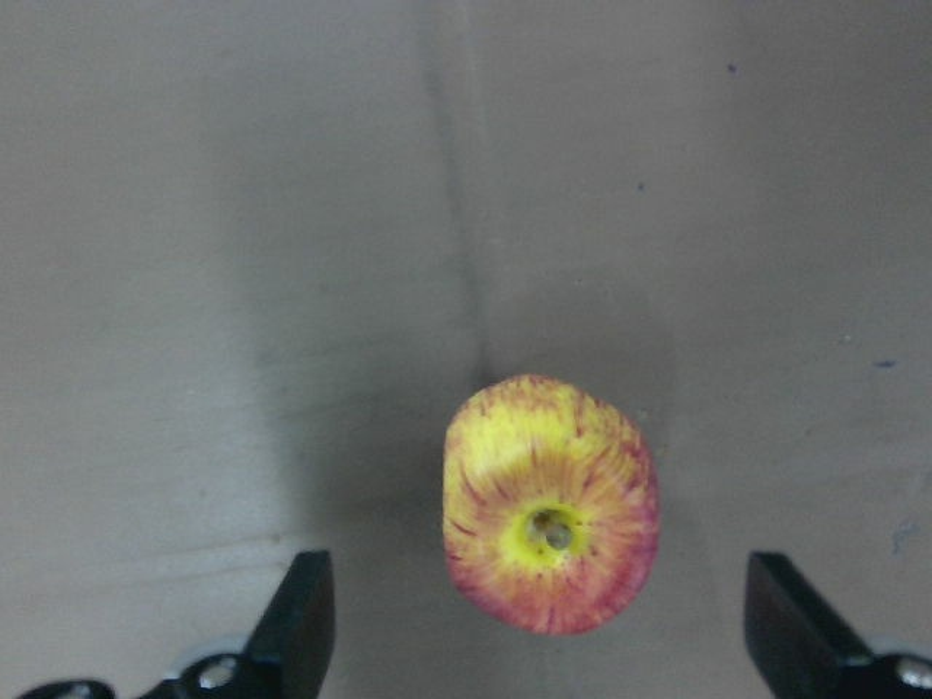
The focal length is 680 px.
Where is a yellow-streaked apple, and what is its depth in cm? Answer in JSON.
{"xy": [551, 516], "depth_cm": 18.1}
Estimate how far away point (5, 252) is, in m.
0.237
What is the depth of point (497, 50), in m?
0.224
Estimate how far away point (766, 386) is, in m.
0.233
